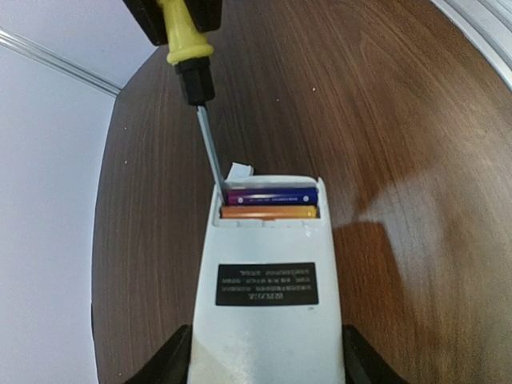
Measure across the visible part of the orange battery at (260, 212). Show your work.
Actual span ≈ 4.2 cm
Endpoints: (222, 212), (316, 212)
Apparent span = 316 - 222 = 94 px
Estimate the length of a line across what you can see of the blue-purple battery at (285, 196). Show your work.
Actual span ≈ 4.2 cm
Endpoints: (228, 196), (317, 196)
Apparent span = 317 - 228 = 89 px
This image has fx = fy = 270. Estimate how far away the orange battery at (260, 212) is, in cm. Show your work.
Distance = focal length × actual span / apparent span = 270 × 4.2 / 94 = 12.1 cm
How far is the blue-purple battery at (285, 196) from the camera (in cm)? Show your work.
Distance = focal length × actual span / apparent span = 270 × 4.2 / 89 = 12.7 cm
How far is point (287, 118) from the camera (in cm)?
25.4
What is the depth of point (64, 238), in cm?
48.4
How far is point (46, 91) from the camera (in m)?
0.53
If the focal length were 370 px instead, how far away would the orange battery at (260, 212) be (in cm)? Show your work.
Distance = focal length × actual span / apparent span = 370 × 4.2 / 94 = 16.5 cm
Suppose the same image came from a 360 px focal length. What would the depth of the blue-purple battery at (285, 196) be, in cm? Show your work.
Distance = focal length × actual span / apparent span = 360 × 4.2 / 89 = 17.0 cm
